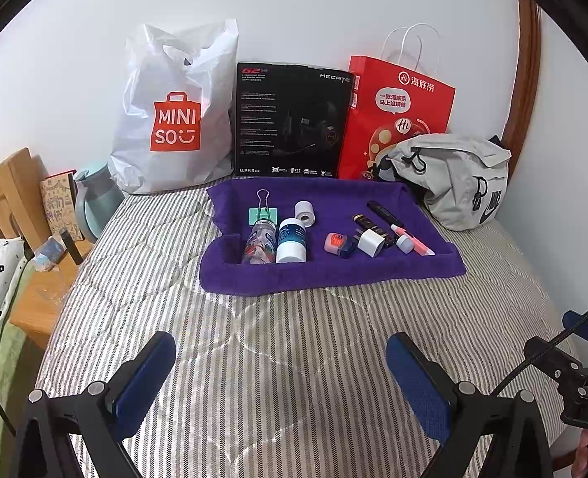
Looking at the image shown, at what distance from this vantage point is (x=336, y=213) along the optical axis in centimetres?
42.1

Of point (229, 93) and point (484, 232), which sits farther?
point (484, 232)

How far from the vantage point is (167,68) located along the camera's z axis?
30.4 cm

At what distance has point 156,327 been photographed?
0.234 metres

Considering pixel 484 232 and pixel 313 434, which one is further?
pixel 484 232

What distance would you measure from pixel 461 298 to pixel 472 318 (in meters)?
0.037

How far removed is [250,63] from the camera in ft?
1.175

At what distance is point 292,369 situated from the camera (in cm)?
21.8

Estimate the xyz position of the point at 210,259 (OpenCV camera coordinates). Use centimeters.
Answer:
(-9.3, 2.2, 26.9)

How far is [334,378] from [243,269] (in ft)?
0.481

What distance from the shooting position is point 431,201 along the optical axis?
445 mm

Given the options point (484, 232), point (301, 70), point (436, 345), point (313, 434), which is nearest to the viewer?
point (313, 434)

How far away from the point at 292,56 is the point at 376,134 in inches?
8.95

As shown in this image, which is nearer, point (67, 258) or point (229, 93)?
point (229, 93)

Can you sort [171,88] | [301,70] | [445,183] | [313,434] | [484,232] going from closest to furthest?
[313,434] → [171,88] → [301,70] → [445,183] → [484,232]

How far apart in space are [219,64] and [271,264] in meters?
0.341

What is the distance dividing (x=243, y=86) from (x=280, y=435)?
494mm

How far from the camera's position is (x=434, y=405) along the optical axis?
0.060 meters

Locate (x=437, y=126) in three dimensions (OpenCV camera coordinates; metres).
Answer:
(0.306, -0.246, 0.440)

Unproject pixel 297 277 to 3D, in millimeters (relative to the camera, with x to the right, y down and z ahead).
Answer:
(4, 43, 281)

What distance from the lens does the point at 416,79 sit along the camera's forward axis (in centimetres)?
37.4

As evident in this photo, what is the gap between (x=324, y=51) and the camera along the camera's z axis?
1.327 ft

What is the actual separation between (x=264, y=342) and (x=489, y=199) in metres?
0.510
